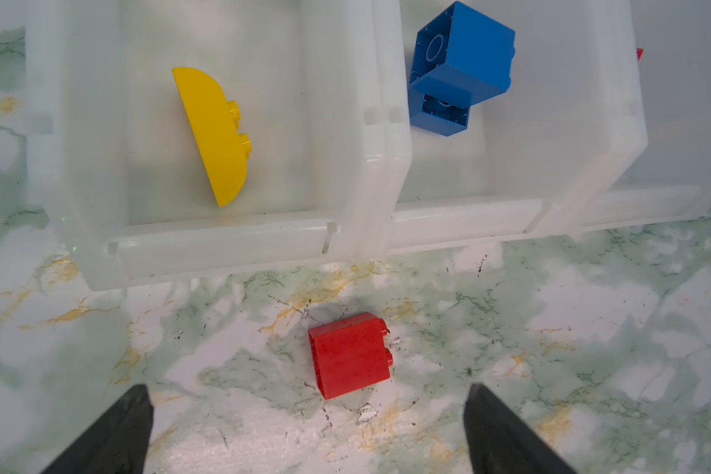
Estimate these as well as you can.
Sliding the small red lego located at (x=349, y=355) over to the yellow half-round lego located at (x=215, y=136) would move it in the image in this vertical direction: up.
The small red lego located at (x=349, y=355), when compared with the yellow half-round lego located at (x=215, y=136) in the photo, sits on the right.
